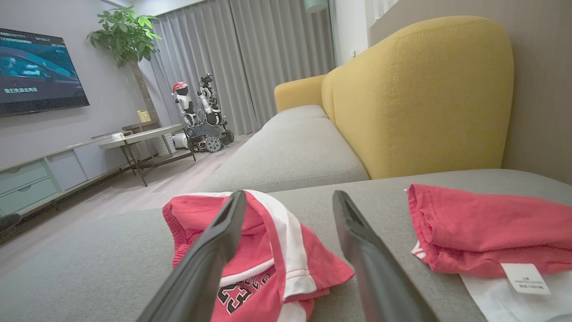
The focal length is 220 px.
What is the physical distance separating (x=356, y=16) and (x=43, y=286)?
2.335 meters

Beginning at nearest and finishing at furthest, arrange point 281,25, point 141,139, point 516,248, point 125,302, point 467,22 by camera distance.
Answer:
point 516,248 → point 125,302 → point 467,22 → point 141,139 → point 281,25

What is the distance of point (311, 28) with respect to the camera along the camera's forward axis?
128.08 inches

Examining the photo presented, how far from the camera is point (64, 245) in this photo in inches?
18.01

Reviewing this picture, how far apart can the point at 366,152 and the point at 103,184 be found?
2.923 m

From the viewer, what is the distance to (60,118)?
2.102 m

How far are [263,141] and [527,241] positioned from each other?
988 mm

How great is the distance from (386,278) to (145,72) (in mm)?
4253

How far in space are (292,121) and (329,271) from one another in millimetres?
1448

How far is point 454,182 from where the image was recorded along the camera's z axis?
40.4cm

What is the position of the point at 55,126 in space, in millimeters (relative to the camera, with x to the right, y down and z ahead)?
(-2258, -514, 2050)

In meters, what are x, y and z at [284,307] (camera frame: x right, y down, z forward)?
(-0.002, 0.117, 0.201)

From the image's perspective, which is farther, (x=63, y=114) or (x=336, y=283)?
(x=63, y=114)

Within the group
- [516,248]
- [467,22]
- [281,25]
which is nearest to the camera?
[516,248]

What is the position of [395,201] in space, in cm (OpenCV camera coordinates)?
(17.9, 3.8, 36.2)

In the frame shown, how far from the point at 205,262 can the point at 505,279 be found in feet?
0.916

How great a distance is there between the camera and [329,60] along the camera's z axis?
3389 mm

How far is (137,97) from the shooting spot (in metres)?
3.123

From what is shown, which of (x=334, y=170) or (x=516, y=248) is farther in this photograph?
(x=334, y=170)

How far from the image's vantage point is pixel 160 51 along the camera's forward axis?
3.492 metres

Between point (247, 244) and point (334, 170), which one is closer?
point (247, 244)

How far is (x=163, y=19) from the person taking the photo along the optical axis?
3.317 m

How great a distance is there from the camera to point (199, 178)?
6.475 ft
